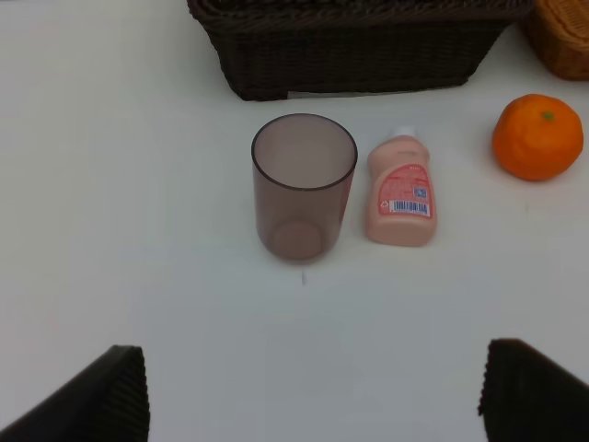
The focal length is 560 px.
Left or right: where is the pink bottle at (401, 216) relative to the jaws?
right
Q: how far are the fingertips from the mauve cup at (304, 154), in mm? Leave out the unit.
264
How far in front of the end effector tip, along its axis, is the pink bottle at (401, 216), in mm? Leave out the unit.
282
